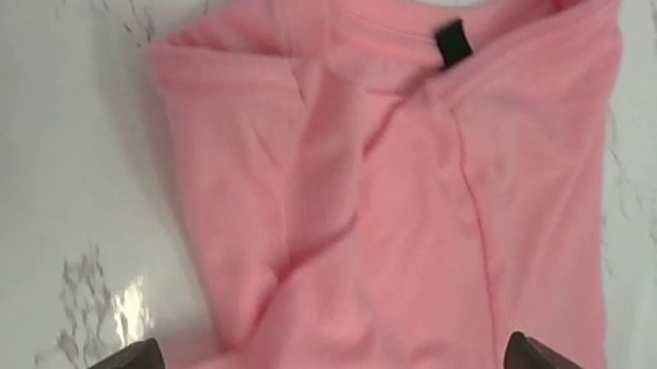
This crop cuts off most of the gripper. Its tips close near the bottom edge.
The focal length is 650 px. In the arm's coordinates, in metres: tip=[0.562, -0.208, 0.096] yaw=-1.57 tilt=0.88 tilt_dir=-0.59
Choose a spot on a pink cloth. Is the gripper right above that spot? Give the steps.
Pink cloth: at (390, 210)
Where the gripper would land: (191, 287)
Offset right in the image ≈ 0.083 m
Offset up in the image ≈ 0.022 m
Image right, in the arm's axes = (cos(yaw), sin(yaw)) = (cos(-1.57), sin(-1.57)) = (0.001, -1.000)
Image up, in the arm's axes = (-sin(yaw), cos(yaw)) = (1.000, 0.001)
Move = offset right × image right + offset up × image up = 0.083 × (0.001, -1.000) + 0.022 × (1.000, 0.001) = (0.022, -0.083) m
Goal = tip + move = (0.562, -0.208) + (0.022, -0.083) = (0.584, -0.291) m
Distance to move = √(0.022² + (-0.083)²) = 0.086 m
Lined up (within 0.02 m)? 0.086 ≥ 0.02, so no
